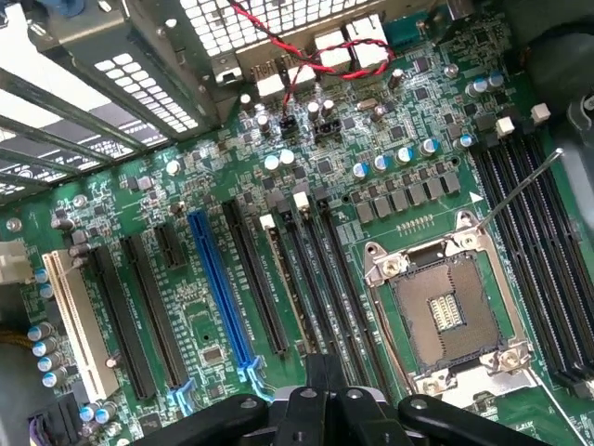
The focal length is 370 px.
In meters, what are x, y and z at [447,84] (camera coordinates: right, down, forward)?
(0.089, -0.084, 0.212)

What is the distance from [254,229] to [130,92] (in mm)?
98

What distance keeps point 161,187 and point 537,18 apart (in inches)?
8.88

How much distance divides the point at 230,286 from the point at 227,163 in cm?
7.2

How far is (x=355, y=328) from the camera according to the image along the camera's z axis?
0.210 m

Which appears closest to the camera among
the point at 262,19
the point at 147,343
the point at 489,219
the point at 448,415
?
the point at 448,415

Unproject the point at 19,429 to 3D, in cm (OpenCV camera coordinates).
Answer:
(-14.8, 10.8, 19.3)

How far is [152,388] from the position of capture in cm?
20.8

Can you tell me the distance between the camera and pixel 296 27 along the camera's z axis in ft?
0.577

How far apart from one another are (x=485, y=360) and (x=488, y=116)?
0.455 ft

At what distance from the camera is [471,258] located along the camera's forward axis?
0.207m

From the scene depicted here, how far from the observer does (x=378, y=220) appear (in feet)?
0.693

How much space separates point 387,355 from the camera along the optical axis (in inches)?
8.25

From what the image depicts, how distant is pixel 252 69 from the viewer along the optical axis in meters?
0.197

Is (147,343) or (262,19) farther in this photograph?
(147,343)

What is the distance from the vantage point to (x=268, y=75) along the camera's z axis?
0.198m

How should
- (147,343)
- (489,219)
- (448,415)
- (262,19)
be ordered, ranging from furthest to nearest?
(147,343), (489,219), (262,19), (448,415)

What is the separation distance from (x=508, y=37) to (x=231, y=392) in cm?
26.3

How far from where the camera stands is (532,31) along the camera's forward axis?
7.79 inches

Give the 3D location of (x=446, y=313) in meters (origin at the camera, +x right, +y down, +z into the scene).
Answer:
(0.087, 0.050, 0.209)

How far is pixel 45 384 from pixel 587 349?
1.002 feet

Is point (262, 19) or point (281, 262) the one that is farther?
point (281, 262)

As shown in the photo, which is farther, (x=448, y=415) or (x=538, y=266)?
(x=538, y=266)
